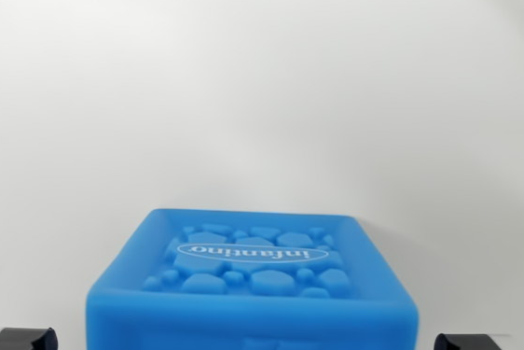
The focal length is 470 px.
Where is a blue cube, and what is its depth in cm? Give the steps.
Pixel: (241, 326)
Endpoints: (87, 326), (416, 326)
Size in pixels = 416 - 87 = 329 px
Actual size ≈ 5.5 cm
Distance = focal length · actual size / size in pixels = 470 · 5.5 / 329 = 7.9 cm
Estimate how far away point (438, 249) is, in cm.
12.8
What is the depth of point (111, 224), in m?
0.125
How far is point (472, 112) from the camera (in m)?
0.119
